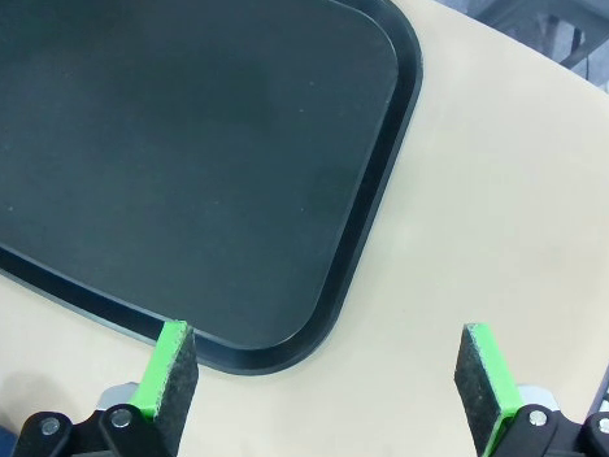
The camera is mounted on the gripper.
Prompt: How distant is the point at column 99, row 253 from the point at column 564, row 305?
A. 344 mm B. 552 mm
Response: A

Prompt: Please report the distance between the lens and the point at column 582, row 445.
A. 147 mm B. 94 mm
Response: B

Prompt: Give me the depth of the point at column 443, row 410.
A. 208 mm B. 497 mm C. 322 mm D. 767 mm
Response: C

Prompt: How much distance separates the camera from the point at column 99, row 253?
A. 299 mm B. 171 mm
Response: A

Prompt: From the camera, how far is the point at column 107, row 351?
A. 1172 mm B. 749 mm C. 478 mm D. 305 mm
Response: D

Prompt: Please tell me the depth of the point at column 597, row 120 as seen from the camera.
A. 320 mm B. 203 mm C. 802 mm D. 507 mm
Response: A

